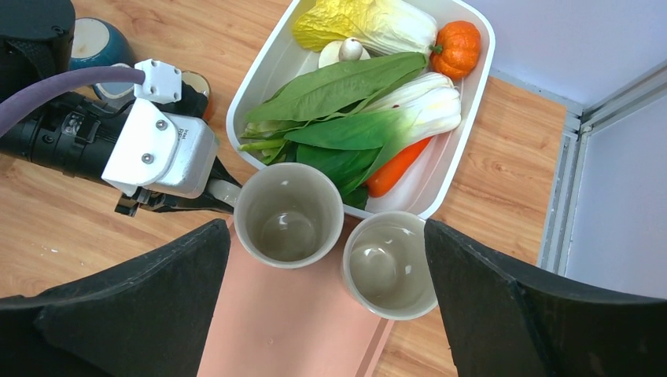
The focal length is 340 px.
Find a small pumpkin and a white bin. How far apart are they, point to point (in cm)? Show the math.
Small pumpkin: pixel (455, 55), depth ~ 46.4 cm
White bin: pixel (283, 60), depth ~ 47.4 cm
Offset across the image ~ 23.8 cm
Depth offset = 47.4 - 46.4 = 1.0 cm
Total distance = sqrt(offset across the image**2 + depth offset**2) = sqrt(23.8**2 + 1.0**2) = 23.8 cm
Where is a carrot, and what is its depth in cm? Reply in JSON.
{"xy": [385, 177], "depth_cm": 43.0}
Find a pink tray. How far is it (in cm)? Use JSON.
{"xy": [292, 329], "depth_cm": 39.3}
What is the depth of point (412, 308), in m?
0.29
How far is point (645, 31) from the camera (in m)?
0.43
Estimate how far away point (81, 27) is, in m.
0.43
